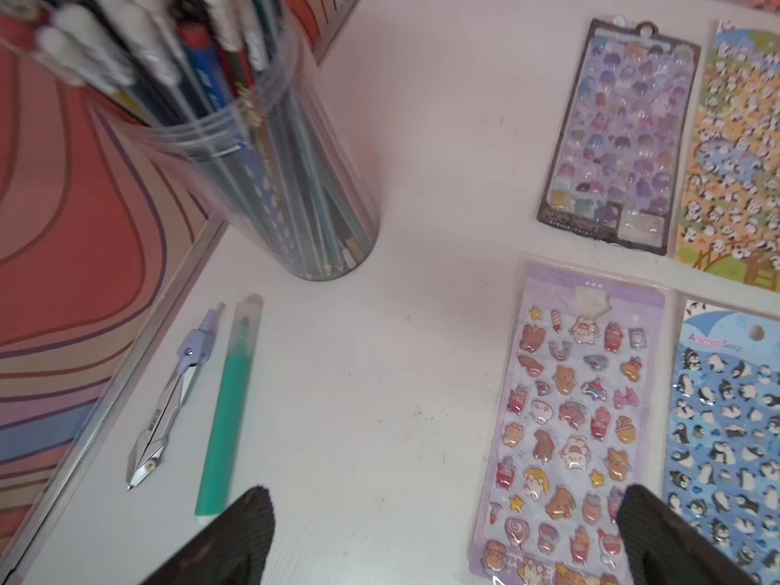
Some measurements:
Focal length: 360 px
- how far left or right do the fingers have to go to be in line with the blue penguin sticker sheet @ x=747, y=478
Give it in cm.
- right: 18.9 centimetres
- how far left or right do the fingers have to go to be in line with the pencil cup
Give it in cm.
- left: 8.0 centimetres
- how far left or right do the fingers have to go to be in line with the green marker
Give it in cm.
- left: 14.8 centimetres
- What is the projected distance from the fingertips to the pencil cup along the approach direction? Give it in cm.
- 10.9 centimetres
